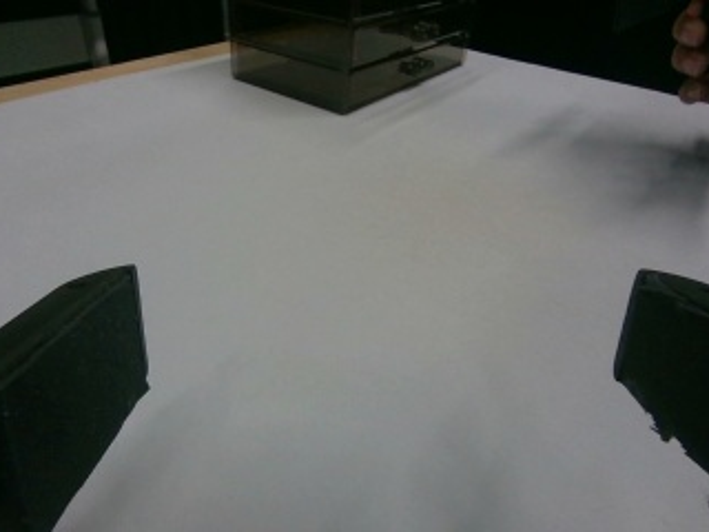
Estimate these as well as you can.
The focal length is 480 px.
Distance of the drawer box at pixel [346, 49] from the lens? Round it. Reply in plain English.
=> 37 centimeters from the camera.
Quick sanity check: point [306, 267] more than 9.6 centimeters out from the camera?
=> Yes.
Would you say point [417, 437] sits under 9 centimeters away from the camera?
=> No.
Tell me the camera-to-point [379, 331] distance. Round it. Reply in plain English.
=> 20 centimeters, roughly.
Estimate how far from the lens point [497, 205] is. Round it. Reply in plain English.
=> I'd estimate 30 centimeters.
